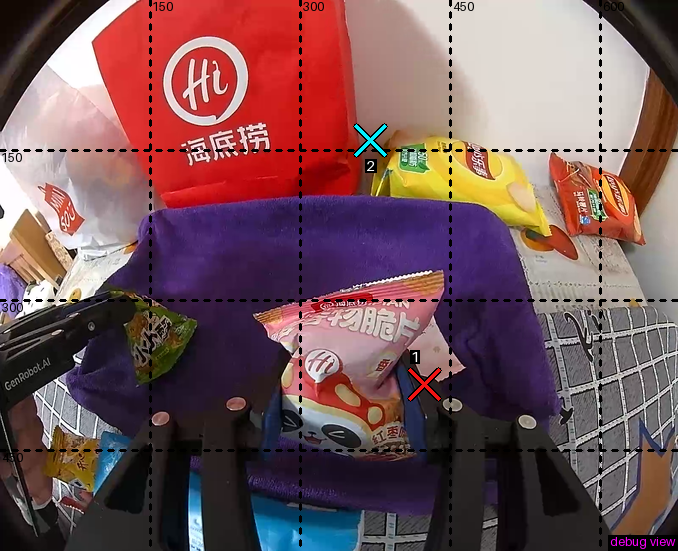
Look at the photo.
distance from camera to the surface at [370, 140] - 11 inches
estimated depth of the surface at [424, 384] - 3 inches
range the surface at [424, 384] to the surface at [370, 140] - 11 inches
